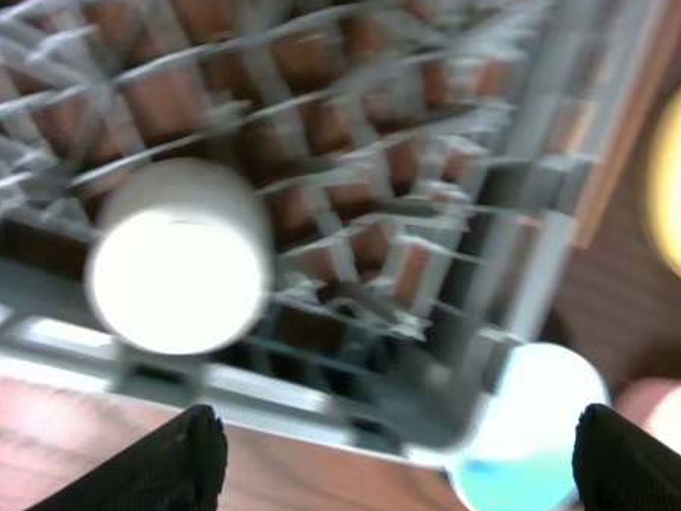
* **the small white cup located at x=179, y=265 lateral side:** left
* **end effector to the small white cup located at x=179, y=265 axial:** 8 cm
